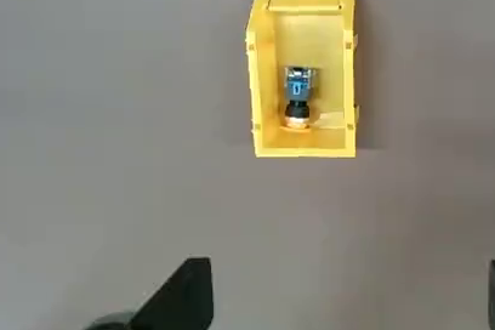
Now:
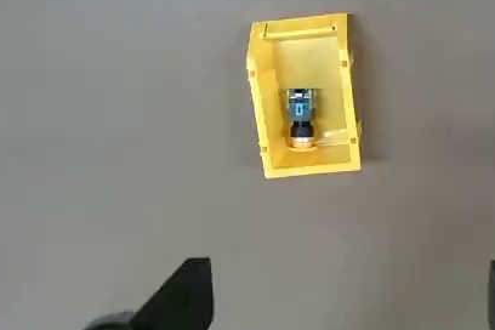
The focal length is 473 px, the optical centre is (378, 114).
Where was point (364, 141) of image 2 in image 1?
[360, 127]
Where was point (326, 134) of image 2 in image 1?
[322, 115]
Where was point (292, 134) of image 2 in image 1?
[288, 113]
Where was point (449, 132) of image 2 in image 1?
[449, 126]
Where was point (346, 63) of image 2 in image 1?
[350, 45]
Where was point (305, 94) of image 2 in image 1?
[304, 72]
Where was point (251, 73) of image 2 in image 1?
[250, 46]
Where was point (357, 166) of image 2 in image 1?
[351, 153]
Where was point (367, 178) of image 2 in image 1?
[360, 165]
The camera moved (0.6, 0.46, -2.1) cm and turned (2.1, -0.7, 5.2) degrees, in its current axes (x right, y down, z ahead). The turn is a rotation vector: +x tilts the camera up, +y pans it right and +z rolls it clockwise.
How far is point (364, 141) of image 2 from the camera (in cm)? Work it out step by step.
Same point in image 1: (360, 127)
Lens distortion: small
With the camera's turn undone = (360, 127) rotated by (-2.1, 0.7, -5.2) degrees = (368, 146)
Disparity in y = 146 - 141 = 5 px, too small to triangulate
Depth ≈ 61.7 cm
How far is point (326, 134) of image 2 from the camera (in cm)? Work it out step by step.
Same point in image 1: (322, 115)
Lens distortion: small
With the camera's turn undone = (322, 115) rotated by (-2.1, 0.7, -5.2) degrees = (329, 137)
Disparity in x = 329 - 326 = 3 px, too small to triangulate
Depth ≈ 60.3 cm
